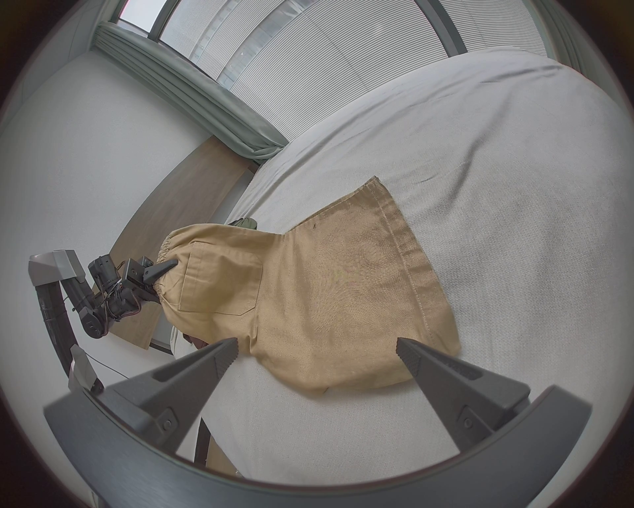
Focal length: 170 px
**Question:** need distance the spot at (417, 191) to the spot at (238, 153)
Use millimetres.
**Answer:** 1375mm

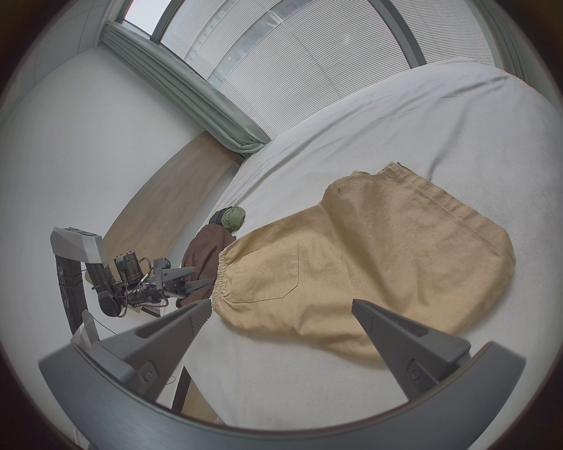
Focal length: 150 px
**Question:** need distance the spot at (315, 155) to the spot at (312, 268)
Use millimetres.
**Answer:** 391mm

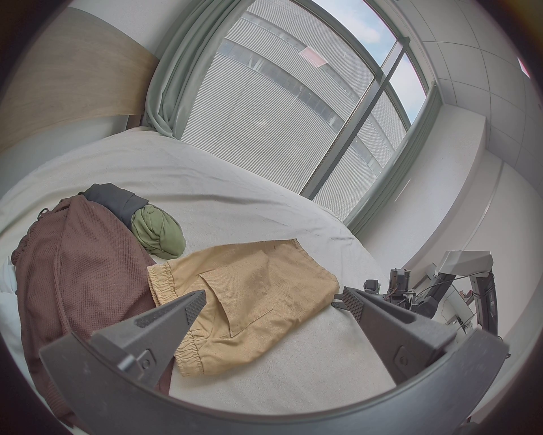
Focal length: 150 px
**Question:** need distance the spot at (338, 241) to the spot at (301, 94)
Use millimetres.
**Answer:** 1211mm

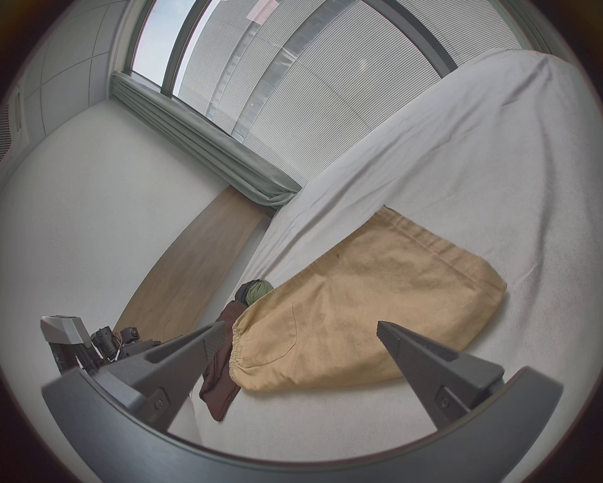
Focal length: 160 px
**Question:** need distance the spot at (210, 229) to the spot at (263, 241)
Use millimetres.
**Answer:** 388mm

